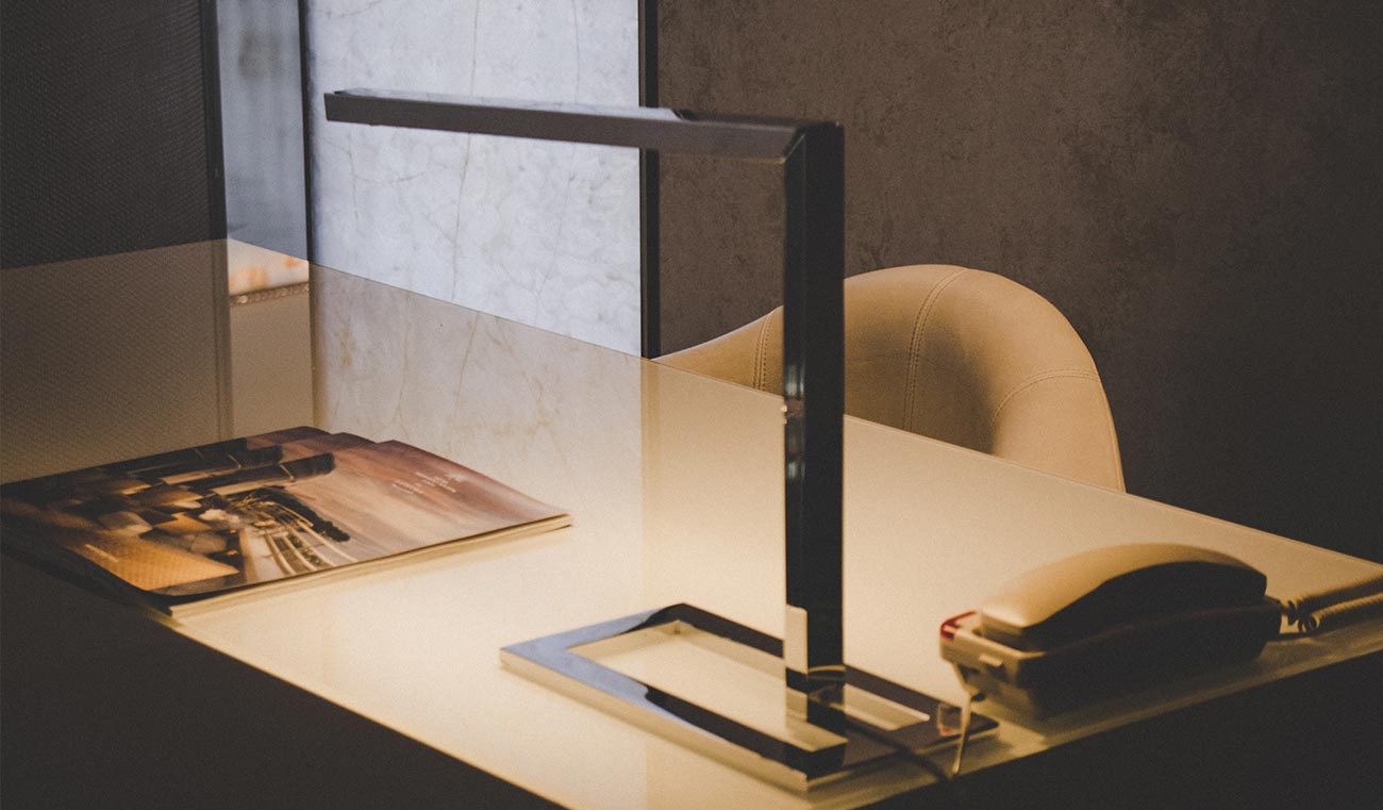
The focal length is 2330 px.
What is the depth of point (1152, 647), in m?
1.34
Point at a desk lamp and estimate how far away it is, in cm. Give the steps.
Position in the image: (806, 445)
Edges: (640, 106), (823, 782)
Size in pixels = √((823 − 640)² + (782 − 106)²) = 700 px
True size ≈ 39.3 cm
Depth = focal length × true size / size in pixels = 2330 × 39.3 / 700 = 130.8 cm
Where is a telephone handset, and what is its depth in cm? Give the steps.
Position in the image: (1110, 626)
Edges: (944, 657), (1276, 601)
Size in pixels = √((1276 − 944)² + (657 − 601)²) = 337 px
True size ≈ 19.2 cm
Depth = focal length × true size / size in pixels = 2330 × 19.2 / 337 = 132.7 cm
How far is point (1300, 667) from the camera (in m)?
1.39
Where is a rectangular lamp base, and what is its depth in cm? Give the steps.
Position in the image: (733, 696)
Edges: (501, 651), (990, 726)
Size in pixels = √((990 − 501)² + (726 − 651)²) = 495 px
True size ≈ 28.6 cm
Depth = focal length × true size / size in pixels = 2330 × 28.6 / 495 = 134.6 cm
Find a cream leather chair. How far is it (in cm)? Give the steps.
Position in the image: (950, 368)
Edges: (664, 356), (1107, 406)
Size in pixels = √((1107 − 664)² + (406 − 356)²) = 446 px
True size ≈ 49.3 cm
Depth = focal length × true size / size in pixels = 2330 × 49.3 / 446 = 257.6 cm
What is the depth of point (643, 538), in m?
1.66
